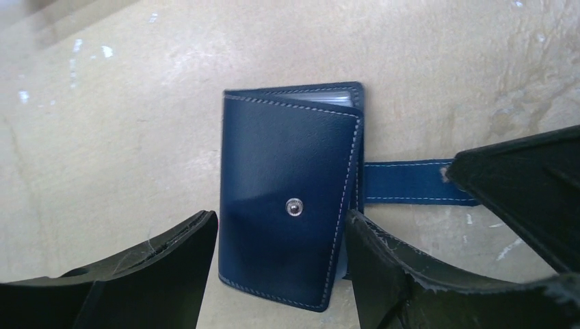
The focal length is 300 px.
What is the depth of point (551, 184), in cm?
9.4
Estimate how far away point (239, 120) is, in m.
0.147
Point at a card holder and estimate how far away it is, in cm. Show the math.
Pixel: (291, 188)
Opposite edges: (288, 304), (295, 86)
Size in the image = √((295 − 288)² + (304 − 86)²) = 218 px
True size ≈ 11.5 cm
Distance from the camera = focal length × true size ÷ size in the image = 300 × 11.5 ÷ 218 = 15.8 cm
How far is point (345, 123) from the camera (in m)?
0.139
